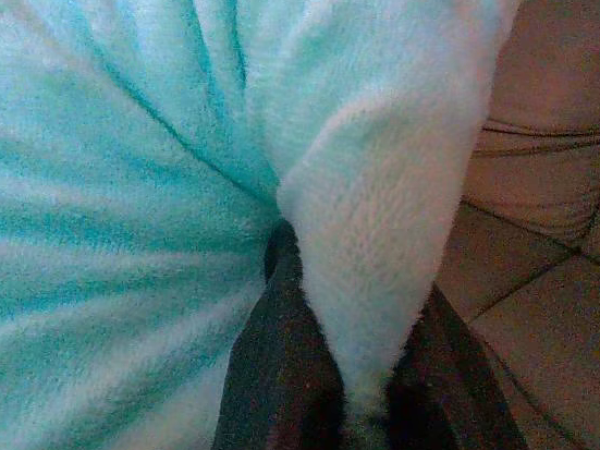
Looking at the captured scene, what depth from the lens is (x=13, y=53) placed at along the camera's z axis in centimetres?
8.8

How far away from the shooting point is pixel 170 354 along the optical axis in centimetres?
8.6

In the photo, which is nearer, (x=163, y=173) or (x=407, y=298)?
(x=407, y=298)

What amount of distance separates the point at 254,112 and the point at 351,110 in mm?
24

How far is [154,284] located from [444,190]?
61mm

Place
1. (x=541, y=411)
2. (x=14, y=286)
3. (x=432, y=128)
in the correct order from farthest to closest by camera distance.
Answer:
(x=541, y=411) → (x=14, y=286) → (x=432, y=128)

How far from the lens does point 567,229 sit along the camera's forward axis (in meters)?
0.77

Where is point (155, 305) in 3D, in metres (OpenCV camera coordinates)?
(-0.029, 0.016, 0.090)

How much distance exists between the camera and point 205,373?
88mm

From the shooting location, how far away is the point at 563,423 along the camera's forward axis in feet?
1.68

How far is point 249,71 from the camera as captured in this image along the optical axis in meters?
0.08

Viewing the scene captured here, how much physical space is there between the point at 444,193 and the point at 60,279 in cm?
7.1

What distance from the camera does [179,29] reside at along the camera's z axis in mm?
86

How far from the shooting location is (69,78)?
0.09 meters

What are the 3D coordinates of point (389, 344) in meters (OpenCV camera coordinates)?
(0.013, 0.017, 0.062)

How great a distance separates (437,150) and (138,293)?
0.209ft

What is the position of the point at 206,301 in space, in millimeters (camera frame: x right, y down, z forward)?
(-20, 16, 94)

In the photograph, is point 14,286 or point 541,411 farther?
point 541,411

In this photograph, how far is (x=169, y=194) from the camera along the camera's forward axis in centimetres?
9.2

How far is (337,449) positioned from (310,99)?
0.168 feet

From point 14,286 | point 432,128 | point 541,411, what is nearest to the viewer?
point 432,128
